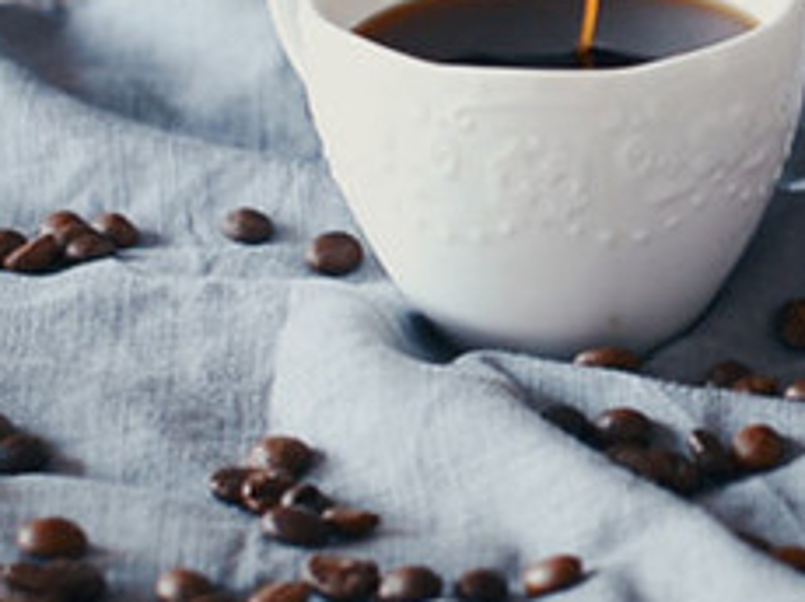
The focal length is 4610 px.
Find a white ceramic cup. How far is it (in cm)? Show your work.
Position in the image: (547, 141)
Opposite edges: (281, 43), (771, 190)
Size in the image = sqrt((771 - 281)**2 + (190 - 43)**2) = 512 px
Real size ~ 8.8 cm
Depth = focal length * real size / size in the image = 4610 * 8.8 / 512 = 79.2 cm
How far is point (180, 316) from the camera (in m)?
0.808
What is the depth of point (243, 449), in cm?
77.9
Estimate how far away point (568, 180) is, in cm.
77.9
